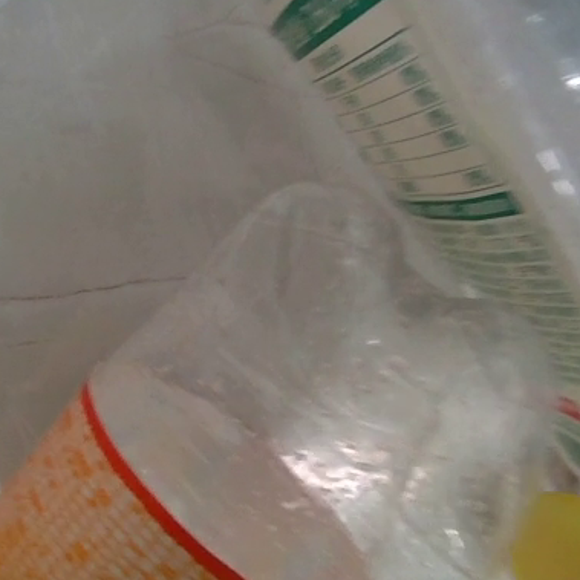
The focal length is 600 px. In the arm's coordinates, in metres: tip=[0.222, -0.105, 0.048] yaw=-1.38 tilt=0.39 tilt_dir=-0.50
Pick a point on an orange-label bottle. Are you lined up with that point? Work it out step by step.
Orange-label bottle: at (147, 542)
Going straight down, the gripper lands at: (175, 444)
Gap right in the image: about -0.013 m
Gap up in the image: about 0.010 m, ignoring height (the point only appears below the landing spot because of the viewpoint)
Image right, in the arm's axes = (cos(yaw), sin(yaw)) = (cos(-1.38), sin(-1.38)) = (0.190, -0.982)
Image up, in the arm's axes = (-sin(yaw), cos(yaw)) = (0.982, 0.190)
Move = gap right * image right + gap up * image up = -0.013 * (0.190, -0.982) + 0.010 * (0.982, 0.190) = (0.007, 0.015) m
Target = tip + move = (0.222, -0.105) + (0.007, 0.015) = (0.229, -0.090) m
Distance to move = sqrt(0.007^2 + 0.015^2) = 0.017 m
Lined up (within 0.02 m)? 0.017 < 0.02, so yes
